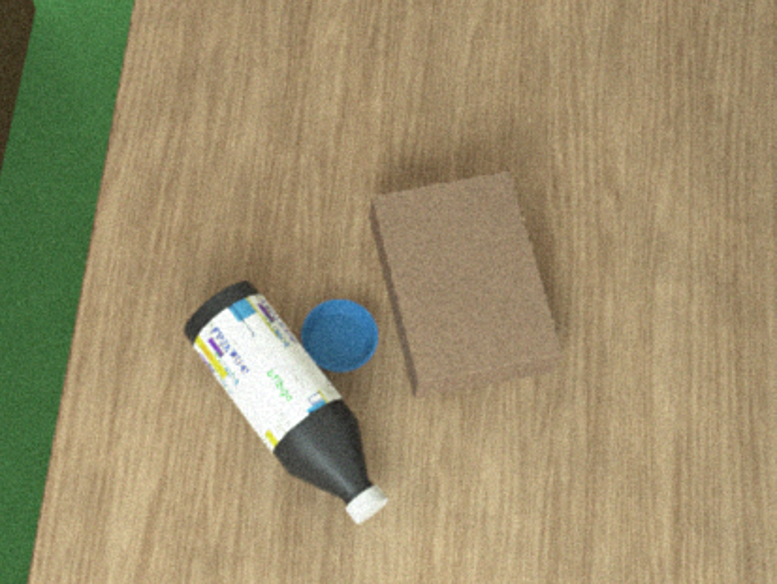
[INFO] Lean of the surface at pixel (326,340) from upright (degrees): 90
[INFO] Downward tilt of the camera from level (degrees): 68
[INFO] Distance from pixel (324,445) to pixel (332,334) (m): 0.127
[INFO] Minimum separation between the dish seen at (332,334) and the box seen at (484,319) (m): 0.017
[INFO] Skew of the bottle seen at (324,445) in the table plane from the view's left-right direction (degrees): 52
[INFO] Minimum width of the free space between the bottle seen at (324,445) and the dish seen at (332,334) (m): 0.011
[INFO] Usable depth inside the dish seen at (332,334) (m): 0.009
